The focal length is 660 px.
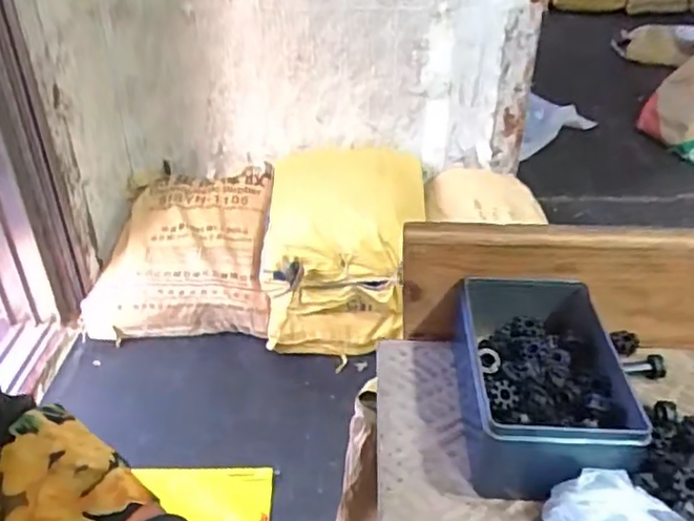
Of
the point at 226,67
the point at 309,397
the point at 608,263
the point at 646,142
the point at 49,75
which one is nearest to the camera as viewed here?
the point at 608,263

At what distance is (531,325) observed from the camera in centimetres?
50.0

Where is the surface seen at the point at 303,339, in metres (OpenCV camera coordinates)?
(-0.103, 0.191, 1.585)

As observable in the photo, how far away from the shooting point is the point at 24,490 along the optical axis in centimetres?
35.1

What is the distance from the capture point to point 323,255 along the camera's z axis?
1472 mm

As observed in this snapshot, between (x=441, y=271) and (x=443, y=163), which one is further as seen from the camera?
(x=443, y=163)

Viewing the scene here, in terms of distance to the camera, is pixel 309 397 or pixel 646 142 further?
pixel 646 142

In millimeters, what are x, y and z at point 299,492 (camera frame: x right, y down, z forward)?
(-107, 523, 1490)

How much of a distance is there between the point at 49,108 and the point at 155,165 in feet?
1.637

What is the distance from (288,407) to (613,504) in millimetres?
1249

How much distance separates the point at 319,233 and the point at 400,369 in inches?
39.51

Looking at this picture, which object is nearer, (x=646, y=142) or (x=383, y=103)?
(x=383, y=103)

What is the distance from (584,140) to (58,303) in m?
2.035

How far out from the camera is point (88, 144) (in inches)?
68.57

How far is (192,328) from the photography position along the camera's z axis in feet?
5.367

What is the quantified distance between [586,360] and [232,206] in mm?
1473

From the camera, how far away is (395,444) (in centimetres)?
43.7

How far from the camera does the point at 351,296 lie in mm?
1537

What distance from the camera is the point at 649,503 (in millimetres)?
359

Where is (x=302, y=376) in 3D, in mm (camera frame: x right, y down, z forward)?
(-105, 277, 1574)

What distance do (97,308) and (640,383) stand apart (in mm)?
1414

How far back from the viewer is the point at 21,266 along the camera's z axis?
1.602 metres

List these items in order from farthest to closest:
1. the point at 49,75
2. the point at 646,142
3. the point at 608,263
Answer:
the point at 646,142, the point at 49,75, the point at 608,263
